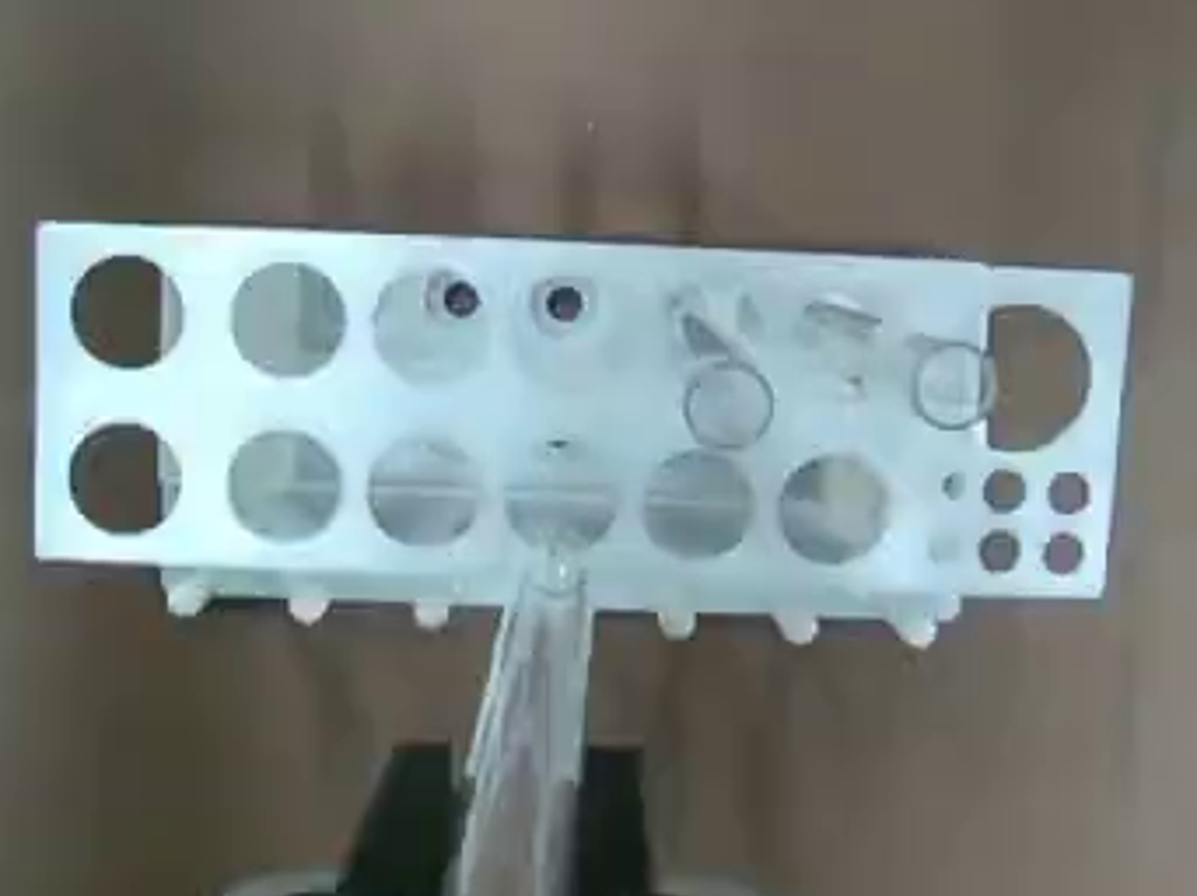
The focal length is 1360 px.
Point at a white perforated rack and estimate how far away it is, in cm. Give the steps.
Pixel: (173, 400)
Opposite edges: (35, 411), (1115, 461)
Apparent span = √((1115 - 35)² + (461 - 411)²) = 1081 px
Actual span ≈ 22.2 cm
Depth = focal length · actual span / apparent span = 1360 · 22.2 / 1081 = 27.9 cm
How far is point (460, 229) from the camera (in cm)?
36.7
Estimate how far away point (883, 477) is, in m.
0.279
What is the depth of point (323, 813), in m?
0.383
